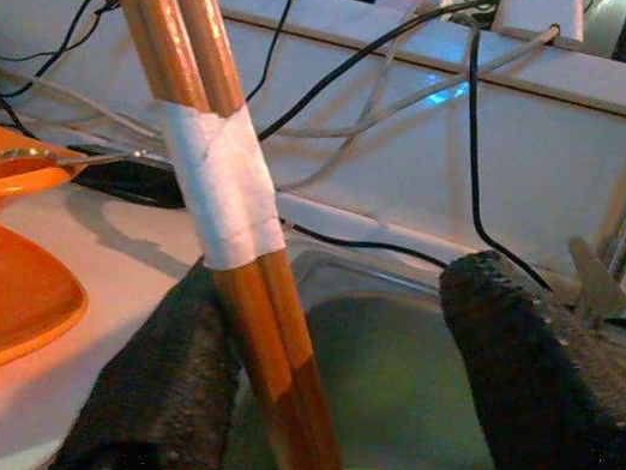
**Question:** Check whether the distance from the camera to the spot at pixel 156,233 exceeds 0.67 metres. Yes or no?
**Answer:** No.

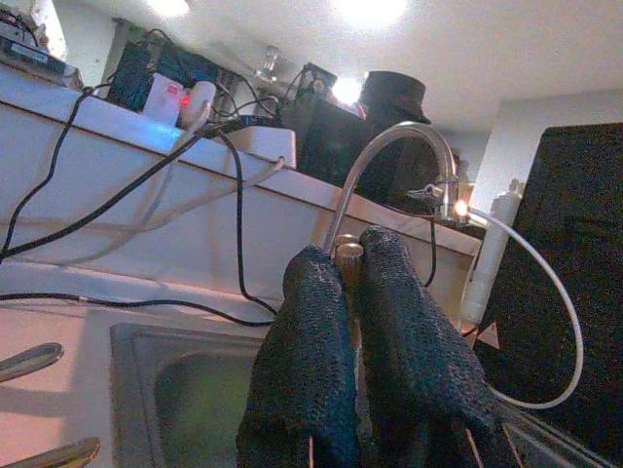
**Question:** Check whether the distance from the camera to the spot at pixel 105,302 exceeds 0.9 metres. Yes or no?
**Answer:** No.

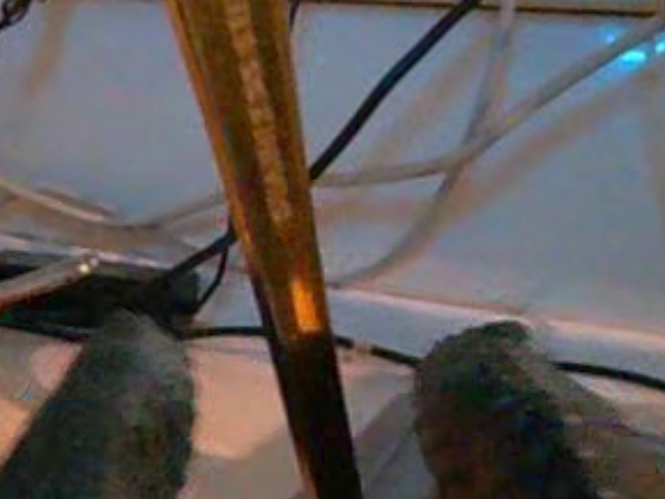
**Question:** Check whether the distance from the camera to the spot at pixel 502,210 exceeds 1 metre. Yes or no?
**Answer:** No.

